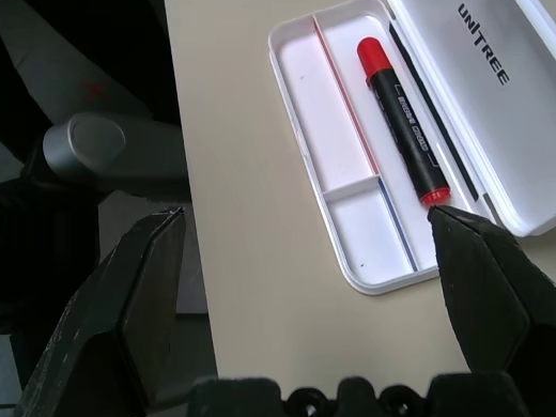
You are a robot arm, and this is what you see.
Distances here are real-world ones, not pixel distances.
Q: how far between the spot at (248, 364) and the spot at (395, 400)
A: Approximately 18.9 centimeters
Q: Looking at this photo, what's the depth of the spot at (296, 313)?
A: Approximately 24.3 centimeters
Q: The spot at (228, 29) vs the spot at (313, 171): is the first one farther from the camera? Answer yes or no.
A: Yes
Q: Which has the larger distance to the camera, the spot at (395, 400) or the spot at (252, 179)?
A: The spot at (252, 179)
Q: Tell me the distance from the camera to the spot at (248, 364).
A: Approximately 23.8 centimeters
